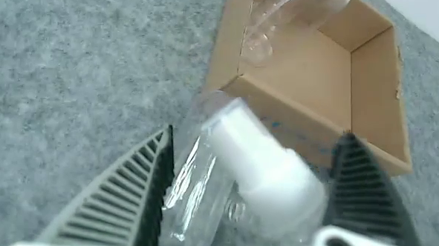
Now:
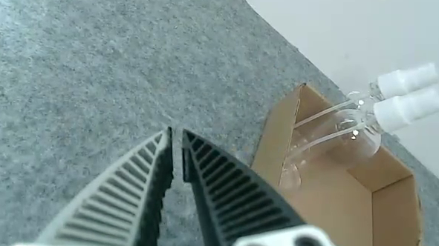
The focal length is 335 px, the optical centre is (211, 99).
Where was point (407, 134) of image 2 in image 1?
out of view
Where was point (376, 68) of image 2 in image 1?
out of view
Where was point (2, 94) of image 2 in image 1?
out of view
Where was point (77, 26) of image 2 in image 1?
out of view
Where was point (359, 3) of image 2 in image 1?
out of view
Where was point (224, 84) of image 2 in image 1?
out of view
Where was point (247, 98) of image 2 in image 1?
out of view
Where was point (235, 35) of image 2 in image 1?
out of view
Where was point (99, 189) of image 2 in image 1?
on the gripper
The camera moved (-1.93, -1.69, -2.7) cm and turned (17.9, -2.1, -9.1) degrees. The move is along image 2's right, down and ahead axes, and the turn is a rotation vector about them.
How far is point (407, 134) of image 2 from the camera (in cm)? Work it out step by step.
Same point in image 1: out of view, so can't triangulate
Depth: about 47.3 cm
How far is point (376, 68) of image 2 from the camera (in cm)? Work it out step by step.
Same point in image 1: out of view, so can't triangulate
Depth: about 45.2 cm
